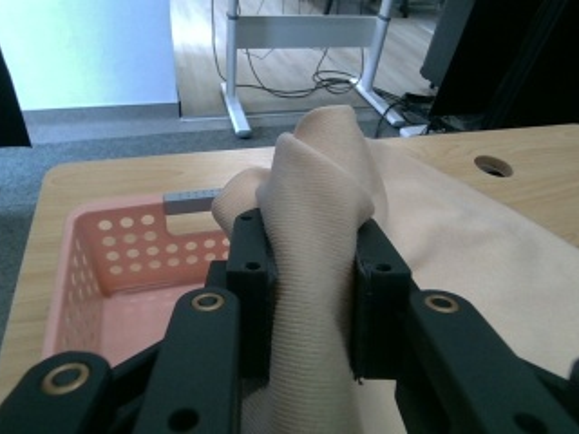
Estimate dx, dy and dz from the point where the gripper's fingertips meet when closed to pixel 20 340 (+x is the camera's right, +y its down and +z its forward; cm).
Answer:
(-19.6, 8.2, 15.4)

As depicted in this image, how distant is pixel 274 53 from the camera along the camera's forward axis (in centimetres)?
241.6

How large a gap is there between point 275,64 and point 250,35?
60.8cm

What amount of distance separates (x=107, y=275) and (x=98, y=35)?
144.7cm

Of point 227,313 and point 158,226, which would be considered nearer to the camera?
point 227,313

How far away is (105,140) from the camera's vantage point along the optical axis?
5.020ft

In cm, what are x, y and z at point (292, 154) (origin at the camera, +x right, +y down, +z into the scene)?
(0.1, -1.6, 10.2)

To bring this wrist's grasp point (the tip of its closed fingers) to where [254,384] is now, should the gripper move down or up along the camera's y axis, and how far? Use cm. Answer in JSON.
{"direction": "down", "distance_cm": 2.9}

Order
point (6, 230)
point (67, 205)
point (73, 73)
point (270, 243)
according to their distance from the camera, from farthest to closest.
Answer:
point (73, 73) → point (6, 230) → point (67, 205) → point (270, 243)

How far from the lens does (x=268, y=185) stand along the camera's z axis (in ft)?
0.335

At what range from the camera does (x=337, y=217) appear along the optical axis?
3.57 inches

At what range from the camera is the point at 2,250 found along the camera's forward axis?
1061mm

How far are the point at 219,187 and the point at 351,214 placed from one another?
34.7 centimetres

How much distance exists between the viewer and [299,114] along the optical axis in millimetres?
1862

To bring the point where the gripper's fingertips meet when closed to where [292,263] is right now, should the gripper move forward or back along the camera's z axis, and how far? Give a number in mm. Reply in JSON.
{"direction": "back", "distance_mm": 27}

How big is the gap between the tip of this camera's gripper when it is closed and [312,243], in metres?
0.025

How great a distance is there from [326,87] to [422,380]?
2180 mm

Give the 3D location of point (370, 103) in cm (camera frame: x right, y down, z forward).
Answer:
(40.2, -56.9, 199.3)

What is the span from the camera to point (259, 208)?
11.3cm

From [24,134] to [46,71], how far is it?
18.70 inches

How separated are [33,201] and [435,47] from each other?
193.0 centimetres

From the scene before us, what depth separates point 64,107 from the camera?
152.6 centimetres

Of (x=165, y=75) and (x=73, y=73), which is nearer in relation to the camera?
(x=73, y=73)

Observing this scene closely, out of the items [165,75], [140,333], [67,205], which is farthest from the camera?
[165,75]

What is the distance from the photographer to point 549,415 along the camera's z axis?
0.050m

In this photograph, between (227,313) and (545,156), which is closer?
(227,313)

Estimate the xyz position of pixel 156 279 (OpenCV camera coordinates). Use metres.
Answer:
(-0.108, 0.050, 0.310)
